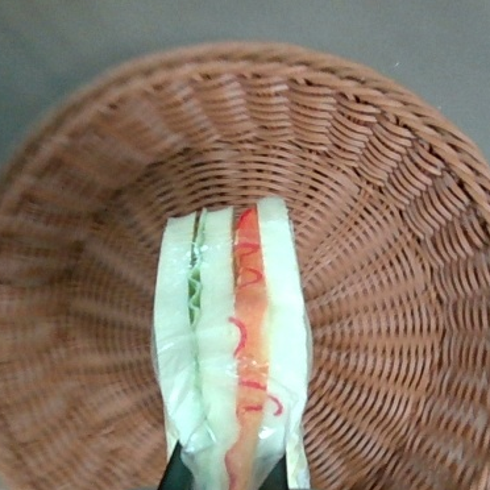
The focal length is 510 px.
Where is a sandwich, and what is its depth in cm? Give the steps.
Location: (232, 361)
Opposite edges: (164, 411), (307, 399)
Apparent size = sqrt((307 - 164)^2 + (411 - 399)^2) = 144 px
True size: about 4.2 cm
Distance = focal length * true size / apparent size = 510 * 4.2 / 144 = 14.9 cm
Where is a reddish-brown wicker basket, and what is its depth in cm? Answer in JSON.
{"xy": [424, 310], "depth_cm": 27.8}
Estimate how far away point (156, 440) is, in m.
0.299
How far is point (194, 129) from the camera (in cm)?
26.8
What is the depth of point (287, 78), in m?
0.236
